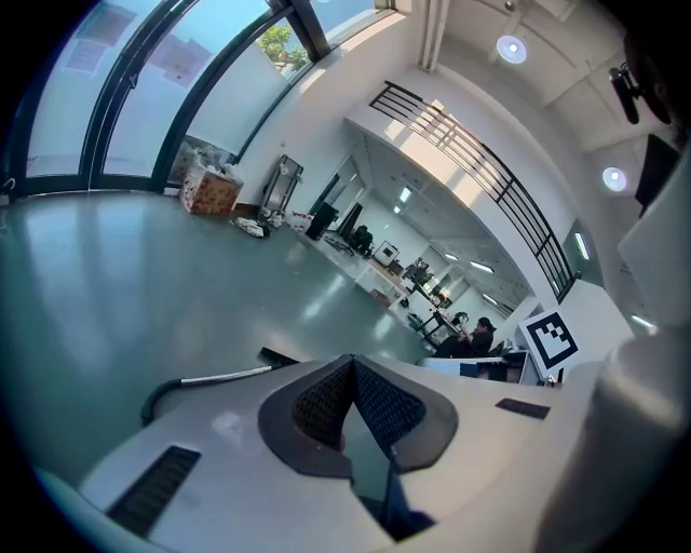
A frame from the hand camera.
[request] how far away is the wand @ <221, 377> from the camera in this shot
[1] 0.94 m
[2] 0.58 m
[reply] 2
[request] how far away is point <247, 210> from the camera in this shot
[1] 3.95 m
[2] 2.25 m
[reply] 2
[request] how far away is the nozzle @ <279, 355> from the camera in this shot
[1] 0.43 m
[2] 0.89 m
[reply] 2
